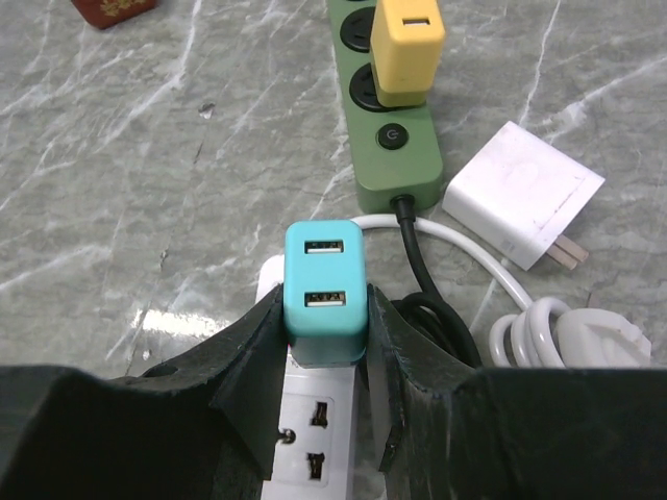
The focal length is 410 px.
Question: How far back from the lens is the white power strip seen at 313,443? Give it in centimeters. Round it.
Answer: 17 centimetres

Question: Between the teal plug seen at 325,292 and the green strip seen at 388,125, how far is it? Give it in centimeters. Round it.
Answer: 12 centimetres

Question: Next: the green strip seen at 388,125 or pixel 301,274, which is closer to the camera?
Answer: pixel 301,274

